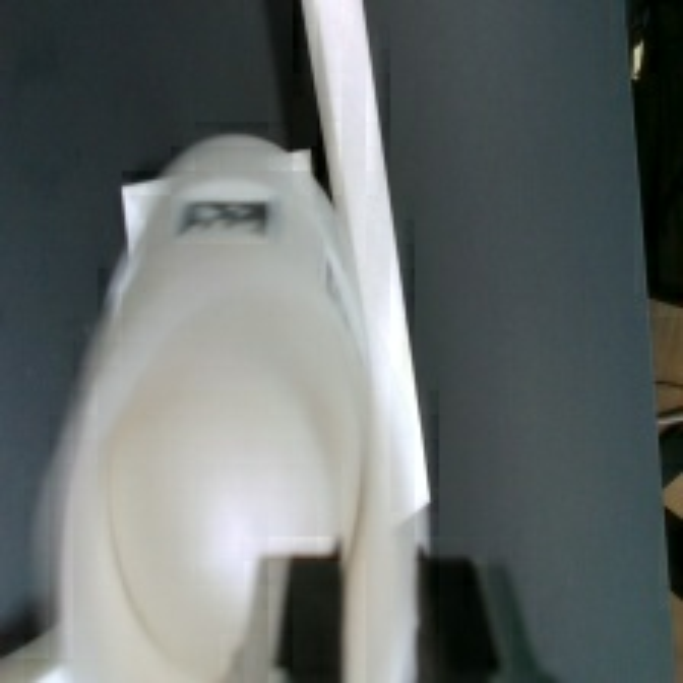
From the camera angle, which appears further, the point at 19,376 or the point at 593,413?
the point at 593,413

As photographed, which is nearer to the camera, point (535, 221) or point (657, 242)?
point (535, 221)

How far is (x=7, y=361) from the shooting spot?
8.64 inches

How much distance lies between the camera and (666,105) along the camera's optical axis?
1.05m

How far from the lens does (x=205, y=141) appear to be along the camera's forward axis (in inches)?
9.08

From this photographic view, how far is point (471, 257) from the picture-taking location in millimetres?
269

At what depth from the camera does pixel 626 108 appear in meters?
0.28

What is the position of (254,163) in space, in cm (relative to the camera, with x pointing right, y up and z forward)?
(-4.4, 4.7, 23.3)

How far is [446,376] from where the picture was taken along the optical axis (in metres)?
0.27

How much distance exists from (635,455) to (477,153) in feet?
0.52

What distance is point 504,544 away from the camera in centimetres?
29.2

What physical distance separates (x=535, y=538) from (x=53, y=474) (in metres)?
0.27

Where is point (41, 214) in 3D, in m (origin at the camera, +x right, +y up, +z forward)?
(-0.137, 0.031, 0.217)

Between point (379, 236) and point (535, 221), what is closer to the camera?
point (379, 236)

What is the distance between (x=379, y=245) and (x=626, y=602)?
0.23 m

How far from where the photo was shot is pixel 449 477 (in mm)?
279

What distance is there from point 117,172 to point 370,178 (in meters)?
0.12

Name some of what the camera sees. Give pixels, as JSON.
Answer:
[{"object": "bulb", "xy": [199, 428]}]
